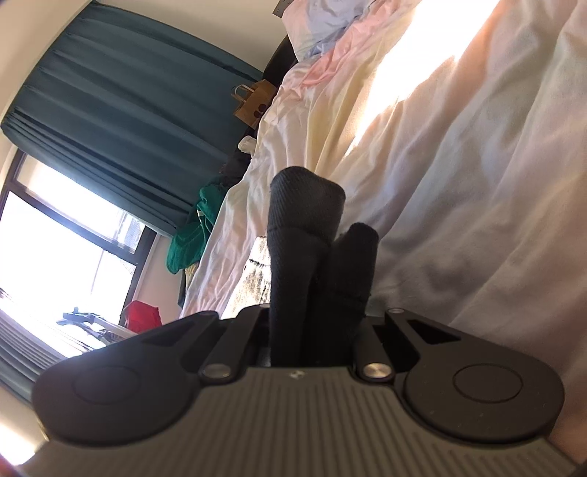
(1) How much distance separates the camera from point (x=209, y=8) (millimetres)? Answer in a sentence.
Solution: It's 1204 mm away.
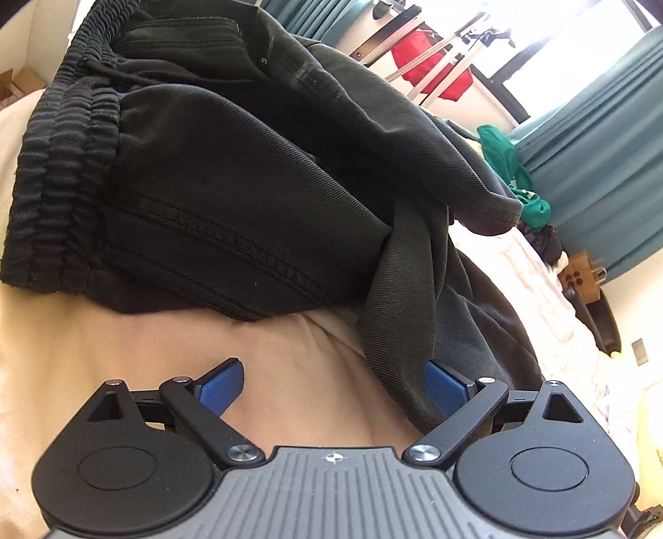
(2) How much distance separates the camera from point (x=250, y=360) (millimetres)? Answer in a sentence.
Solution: It's 168 mm away.
